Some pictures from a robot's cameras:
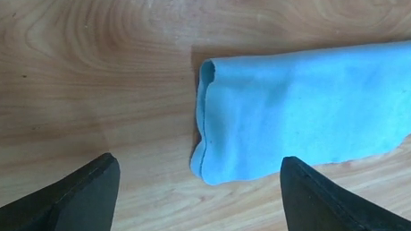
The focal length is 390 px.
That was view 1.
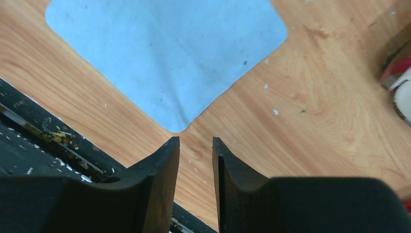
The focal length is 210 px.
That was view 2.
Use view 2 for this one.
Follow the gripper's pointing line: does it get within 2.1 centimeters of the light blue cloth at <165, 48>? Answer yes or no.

no

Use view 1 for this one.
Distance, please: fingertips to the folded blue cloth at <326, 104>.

It measures 7.5 centimeters.

